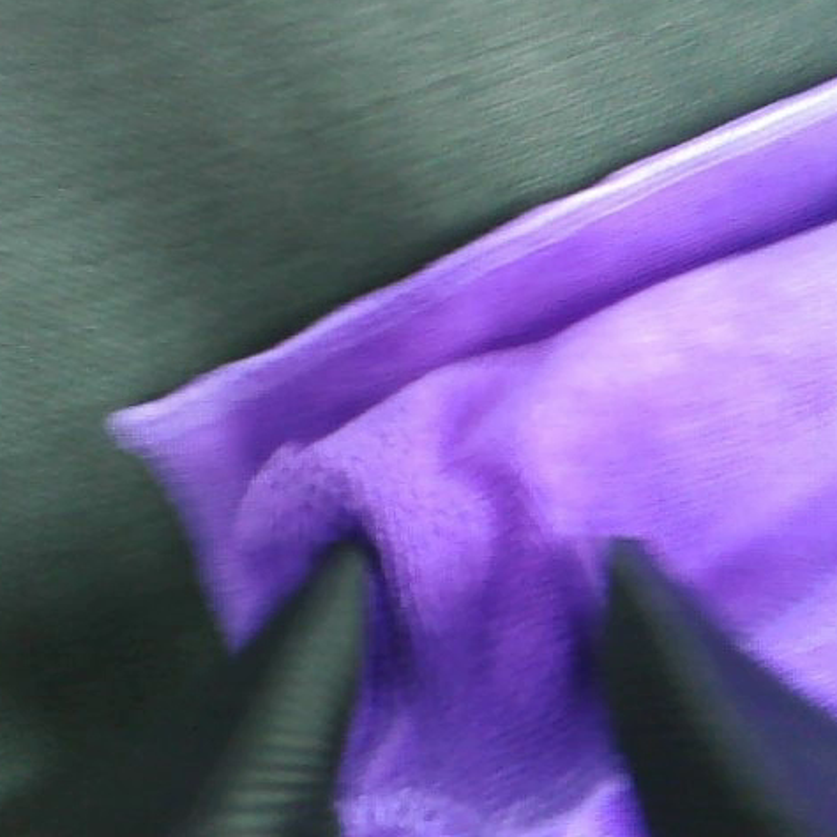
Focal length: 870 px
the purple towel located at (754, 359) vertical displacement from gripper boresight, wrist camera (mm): up 24
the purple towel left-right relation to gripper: right
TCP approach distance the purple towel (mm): 32
